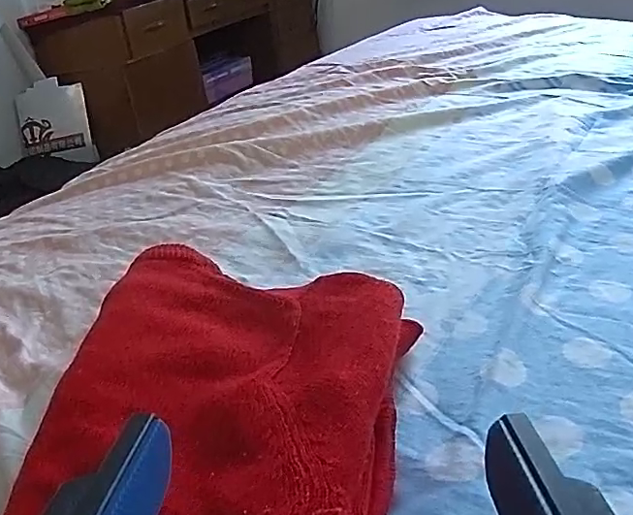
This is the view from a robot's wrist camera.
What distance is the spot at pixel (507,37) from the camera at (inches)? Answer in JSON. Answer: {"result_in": 44.0}
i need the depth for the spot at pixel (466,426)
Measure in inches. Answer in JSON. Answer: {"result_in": 11.5}
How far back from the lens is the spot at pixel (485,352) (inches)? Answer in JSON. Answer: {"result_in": 13.3}
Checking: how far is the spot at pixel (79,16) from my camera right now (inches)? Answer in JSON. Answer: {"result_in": 68.4}
